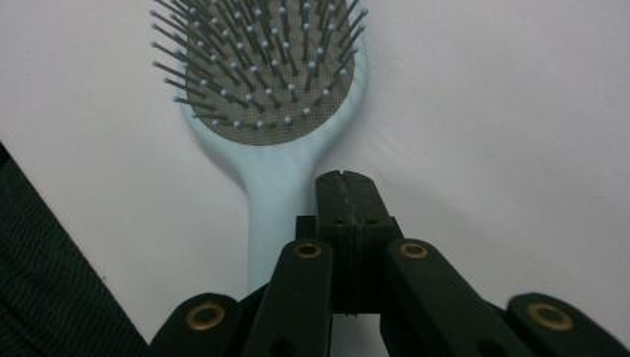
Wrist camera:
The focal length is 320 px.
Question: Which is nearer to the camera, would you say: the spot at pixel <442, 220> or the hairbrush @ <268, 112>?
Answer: hairbrush @ <268, 112>

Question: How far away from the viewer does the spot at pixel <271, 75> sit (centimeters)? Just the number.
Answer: 9.9

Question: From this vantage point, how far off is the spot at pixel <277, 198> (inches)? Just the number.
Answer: 3.8

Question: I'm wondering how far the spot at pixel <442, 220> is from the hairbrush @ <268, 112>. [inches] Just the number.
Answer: 3.0

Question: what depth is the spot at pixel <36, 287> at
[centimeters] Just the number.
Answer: 18.8

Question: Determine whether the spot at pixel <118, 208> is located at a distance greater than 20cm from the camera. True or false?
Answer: false

